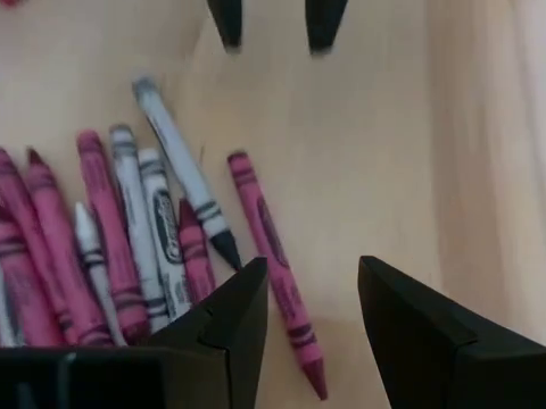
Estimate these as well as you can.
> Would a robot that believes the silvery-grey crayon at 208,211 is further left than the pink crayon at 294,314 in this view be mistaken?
no
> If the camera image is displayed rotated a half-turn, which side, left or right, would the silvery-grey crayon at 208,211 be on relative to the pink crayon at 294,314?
right
